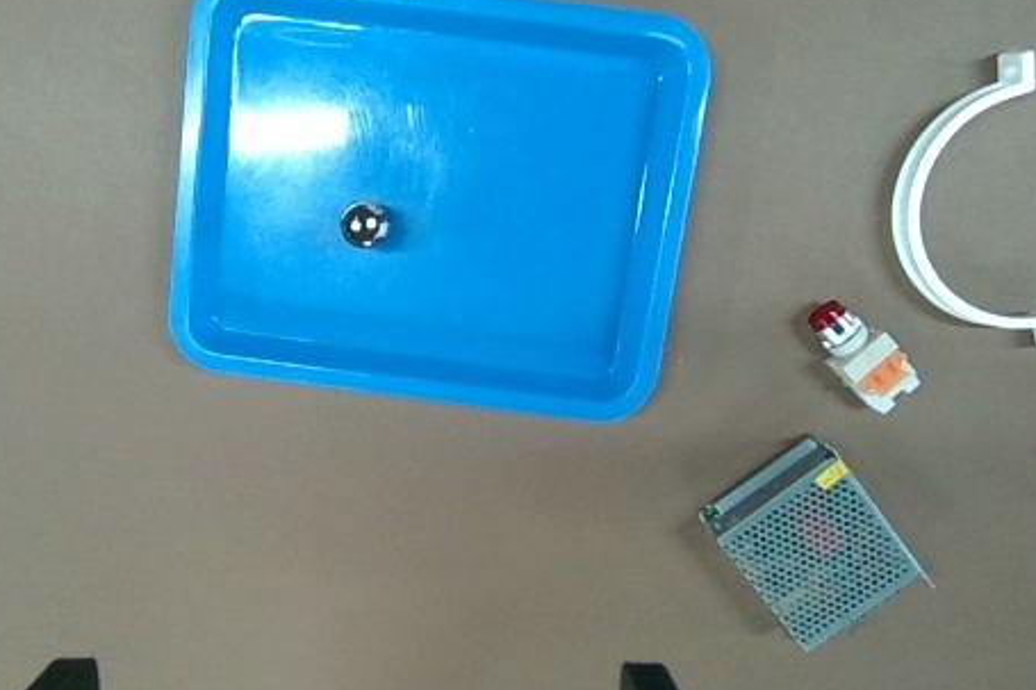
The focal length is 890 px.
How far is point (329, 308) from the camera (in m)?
0.620
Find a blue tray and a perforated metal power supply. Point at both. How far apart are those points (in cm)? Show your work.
Blue tray: pixel (515, 130), depth ≈ 59.3 cm
Perforated metal power supply: pixel (800, 527), depth ≈ 59.8 cm
Offset across the image ≈ 33.1 cm
Depth offset = 59.8 - 59.3 = 0.5 cm
Straight-line distance = sqrt(offset across the image^2 + depth offset^2) = sqrt(33.1^2 + 0.5^2) = 33.1 cm
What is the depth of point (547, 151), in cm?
59.4
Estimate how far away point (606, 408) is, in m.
0.596
